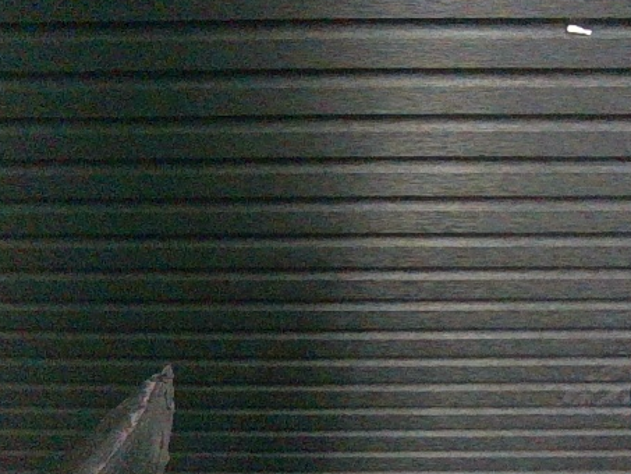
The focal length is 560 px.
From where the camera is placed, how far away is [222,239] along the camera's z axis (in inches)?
12.75

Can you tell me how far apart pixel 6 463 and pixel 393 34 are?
39.6 cm

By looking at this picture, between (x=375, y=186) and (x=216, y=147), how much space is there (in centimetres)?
8.6

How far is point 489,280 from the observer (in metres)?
0.33

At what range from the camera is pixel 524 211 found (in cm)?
30.8

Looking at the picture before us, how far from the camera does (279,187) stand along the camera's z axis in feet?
1.00

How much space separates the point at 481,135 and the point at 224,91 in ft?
0.43

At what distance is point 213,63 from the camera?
0.28 meters

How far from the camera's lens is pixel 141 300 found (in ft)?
1.14

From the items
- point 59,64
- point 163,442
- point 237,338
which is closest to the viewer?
point 163,442

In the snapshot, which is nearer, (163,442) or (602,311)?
(163,442)

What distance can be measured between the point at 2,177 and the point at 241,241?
0.439 ft

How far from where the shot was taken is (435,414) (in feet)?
1.26

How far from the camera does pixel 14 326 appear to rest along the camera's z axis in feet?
1.19

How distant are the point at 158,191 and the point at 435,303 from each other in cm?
17.5

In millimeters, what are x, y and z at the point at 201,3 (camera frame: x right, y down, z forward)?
(-53, -108, 266)

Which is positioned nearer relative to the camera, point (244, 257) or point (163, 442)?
point (163, 442)

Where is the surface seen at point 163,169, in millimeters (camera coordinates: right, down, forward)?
(-80, -36, 303)

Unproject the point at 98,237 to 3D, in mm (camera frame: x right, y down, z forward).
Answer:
(-124, 1, 328)

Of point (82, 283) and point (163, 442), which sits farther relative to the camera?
point (82, 283)

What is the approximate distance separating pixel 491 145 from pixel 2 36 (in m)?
0.25

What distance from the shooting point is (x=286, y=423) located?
1.283 ft

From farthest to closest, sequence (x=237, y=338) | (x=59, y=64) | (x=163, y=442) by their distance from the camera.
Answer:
(x=237, y=338)
(x=59, y=64)
(x=163, y=442)
